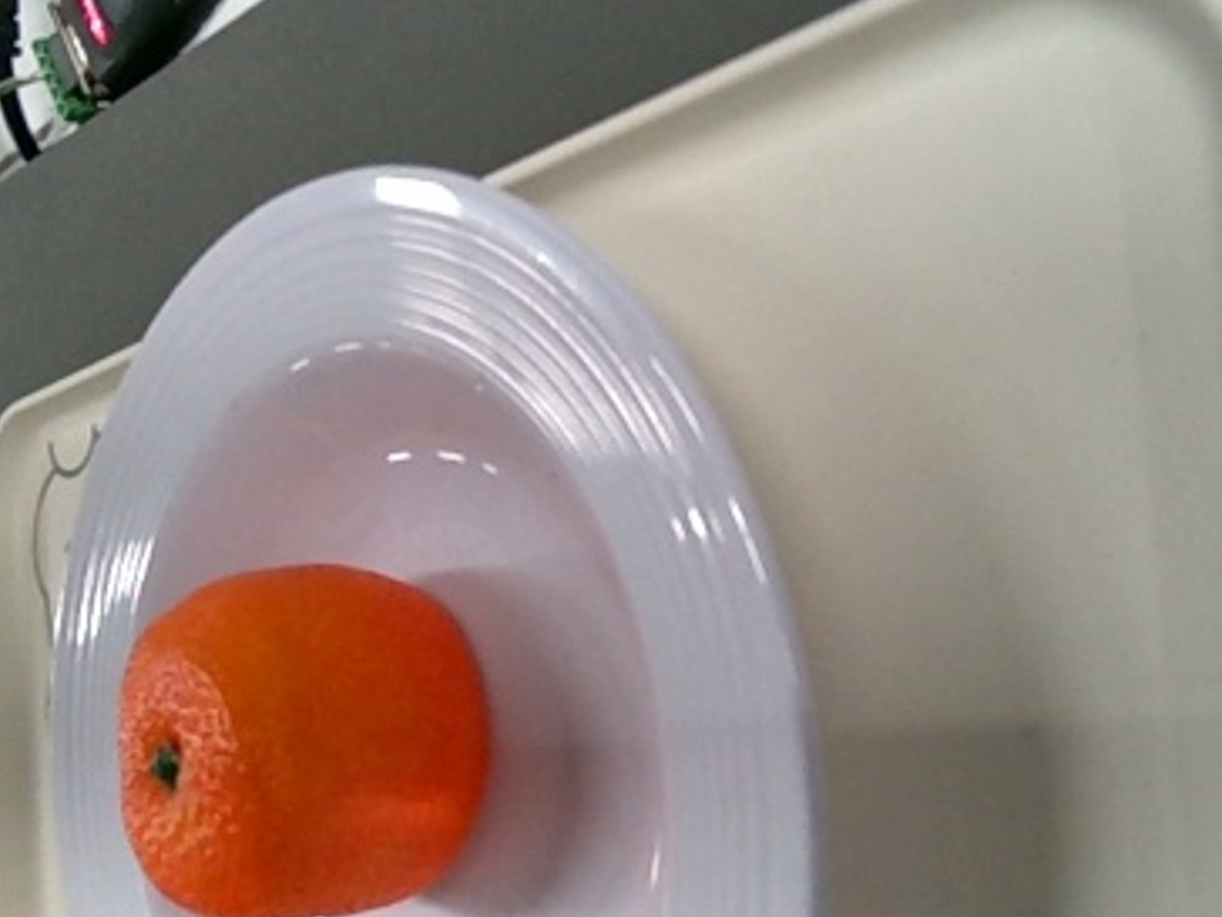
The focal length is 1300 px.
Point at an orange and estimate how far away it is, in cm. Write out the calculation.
Location: (300, 710)
Endpoints: (122, 744), (488, 744)
Span in the image = 488 - 122 = 366 px
Real span ≈ 6.7 cm
Depth = focal length × real span / span in the image = 1300 × 6.7 / 366 = 23.8 cm
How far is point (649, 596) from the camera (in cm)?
18.8
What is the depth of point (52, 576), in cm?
40.3
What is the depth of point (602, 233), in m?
0.241
